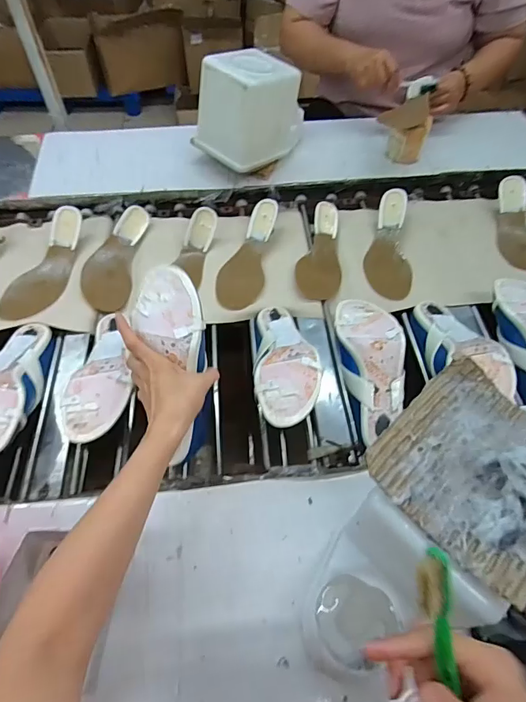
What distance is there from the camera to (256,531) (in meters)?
0.503

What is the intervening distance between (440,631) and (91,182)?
3.222 feet

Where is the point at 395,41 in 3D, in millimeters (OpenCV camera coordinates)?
(321, -750, 1028)

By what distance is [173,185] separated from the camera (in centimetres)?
92.0

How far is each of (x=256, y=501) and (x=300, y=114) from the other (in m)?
0.808

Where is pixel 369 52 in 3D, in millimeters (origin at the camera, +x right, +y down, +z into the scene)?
(234, -653, 928)

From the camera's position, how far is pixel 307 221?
0.904 metres

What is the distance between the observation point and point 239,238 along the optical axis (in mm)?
849

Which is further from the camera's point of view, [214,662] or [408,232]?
[408,232]

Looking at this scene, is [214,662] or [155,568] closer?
[214,662]

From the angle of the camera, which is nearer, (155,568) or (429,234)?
(155,568)

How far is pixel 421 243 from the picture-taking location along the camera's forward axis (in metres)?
0.880

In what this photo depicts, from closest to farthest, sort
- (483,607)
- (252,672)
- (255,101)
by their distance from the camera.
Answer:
(483,607), (252,672), (255,101)

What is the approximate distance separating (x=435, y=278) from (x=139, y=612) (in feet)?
2.435

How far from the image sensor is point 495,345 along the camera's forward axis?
2.003ft

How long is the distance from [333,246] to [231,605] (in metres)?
0.651

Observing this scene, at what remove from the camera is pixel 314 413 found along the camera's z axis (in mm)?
631

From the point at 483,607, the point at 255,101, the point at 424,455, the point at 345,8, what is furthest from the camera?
the point at 345,8

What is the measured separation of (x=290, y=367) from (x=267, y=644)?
0.323 m

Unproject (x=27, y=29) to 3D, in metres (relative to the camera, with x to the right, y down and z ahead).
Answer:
(-0.487, -0.664, 0.876)

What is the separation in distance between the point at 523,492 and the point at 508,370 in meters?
0.289

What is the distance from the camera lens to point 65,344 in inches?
28.03

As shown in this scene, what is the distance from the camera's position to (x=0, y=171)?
36.86 inches
